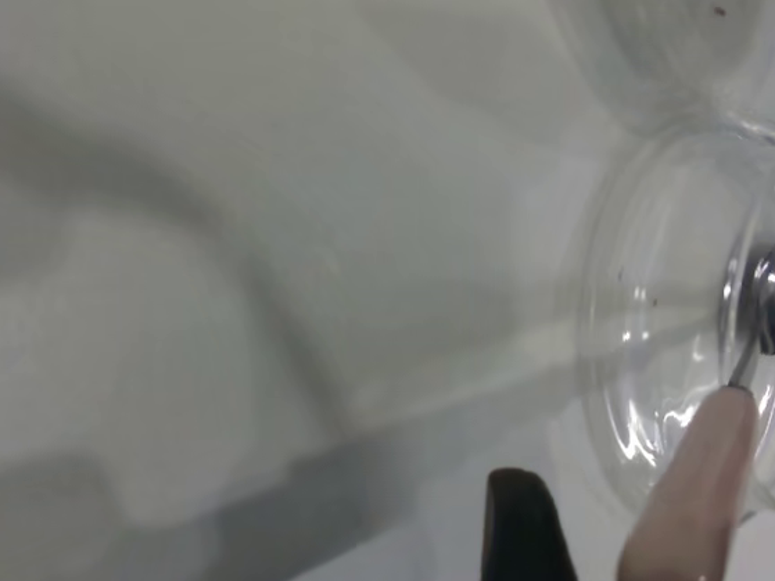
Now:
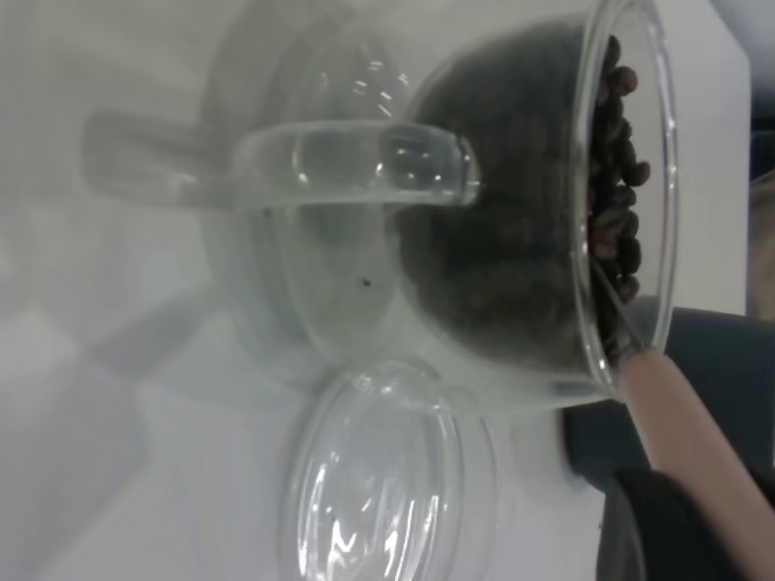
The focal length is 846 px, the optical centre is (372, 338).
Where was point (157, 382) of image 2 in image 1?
[471, 109]
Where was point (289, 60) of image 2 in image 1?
out of view
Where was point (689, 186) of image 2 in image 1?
out of view
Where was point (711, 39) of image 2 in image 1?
out of view
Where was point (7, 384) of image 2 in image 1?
[309, 93]
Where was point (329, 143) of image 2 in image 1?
out of view
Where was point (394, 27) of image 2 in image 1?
out of view
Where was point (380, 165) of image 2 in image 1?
out of view
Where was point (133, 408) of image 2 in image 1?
[447, 138]
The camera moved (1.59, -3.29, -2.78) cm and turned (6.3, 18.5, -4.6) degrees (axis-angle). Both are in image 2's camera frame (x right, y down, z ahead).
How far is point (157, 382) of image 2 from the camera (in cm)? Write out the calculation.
In image 1: (471, 109)
Lens distortion: small
Corrected for the turn = (471, 109) rotated by (-6.3, -18.5, 4.6) degrees = (210, 202)
Disparity in y = 202 - 382 = -180 px
Pixels from centre = 202 - 338 = -136 px
Depth = (focal length * move down - pixels from centre * move ahead) / disparity = (846 * (-3.29) - (-136) * (-2.78)) / (-180) = (-2783.34 - 378.08) / (-180) = -3161.42 / (-180) = 17.6 cm
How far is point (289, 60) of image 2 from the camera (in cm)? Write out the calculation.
In image 1: out of view, so can't triangulate
Depth ≈ 21.0 cm
